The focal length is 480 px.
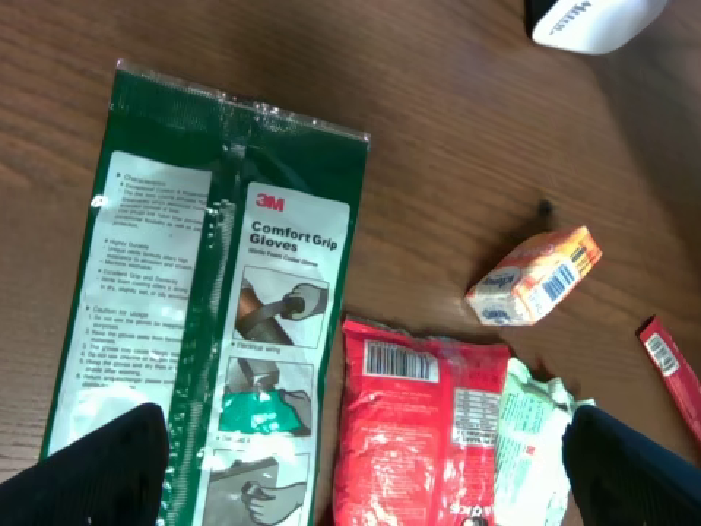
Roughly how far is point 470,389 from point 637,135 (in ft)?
0.901

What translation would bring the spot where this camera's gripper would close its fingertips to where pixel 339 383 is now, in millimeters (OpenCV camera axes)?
(-8, 37, 183)

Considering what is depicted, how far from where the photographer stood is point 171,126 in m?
0.249

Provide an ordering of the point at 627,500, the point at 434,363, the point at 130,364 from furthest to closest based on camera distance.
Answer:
1. the point at 434,363
2. the point at 130,364
3. the point at 627,500

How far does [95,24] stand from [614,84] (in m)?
0.378

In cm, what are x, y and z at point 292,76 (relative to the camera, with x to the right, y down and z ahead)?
(-3.5, -11.3, 28.9)

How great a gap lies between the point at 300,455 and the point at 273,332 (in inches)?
2.66

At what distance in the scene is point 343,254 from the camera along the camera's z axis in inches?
11.04

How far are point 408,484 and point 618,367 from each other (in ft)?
0.683

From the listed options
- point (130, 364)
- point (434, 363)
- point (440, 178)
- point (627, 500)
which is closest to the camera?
point (627, 500)

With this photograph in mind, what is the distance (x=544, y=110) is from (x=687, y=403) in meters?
0.258

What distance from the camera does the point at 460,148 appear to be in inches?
12.86

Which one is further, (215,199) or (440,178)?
(440,178)

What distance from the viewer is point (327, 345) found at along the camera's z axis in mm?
273

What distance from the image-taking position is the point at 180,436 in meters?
0.240

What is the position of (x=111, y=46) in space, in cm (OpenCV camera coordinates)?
(-12.8, -11.6, 25.5)

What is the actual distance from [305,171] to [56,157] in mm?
127

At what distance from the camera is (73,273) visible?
0.788 ft

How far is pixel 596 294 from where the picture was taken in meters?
0.358

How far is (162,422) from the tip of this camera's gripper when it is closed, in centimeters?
4.0

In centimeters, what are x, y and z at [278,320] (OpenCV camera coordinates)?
(-3.9, 3.1, 25.8)

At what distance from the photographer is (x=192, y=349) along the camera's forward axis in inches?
9.61

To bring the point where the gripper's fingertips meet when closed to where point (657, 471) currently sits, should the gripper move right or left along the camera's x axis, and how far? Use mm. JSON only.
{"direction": "right", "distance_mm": 42}

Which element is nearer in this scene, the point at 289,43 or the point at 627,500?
the point at 627,500

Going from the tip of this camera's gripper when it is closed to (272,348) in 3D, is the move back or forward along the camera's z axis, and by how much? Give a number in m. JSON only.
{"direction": "forward", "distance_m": 0.160}

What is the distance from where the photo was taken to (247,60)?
28.0 centimetres

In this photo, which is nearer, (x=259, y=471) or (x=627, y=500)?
(x=627, y=500)
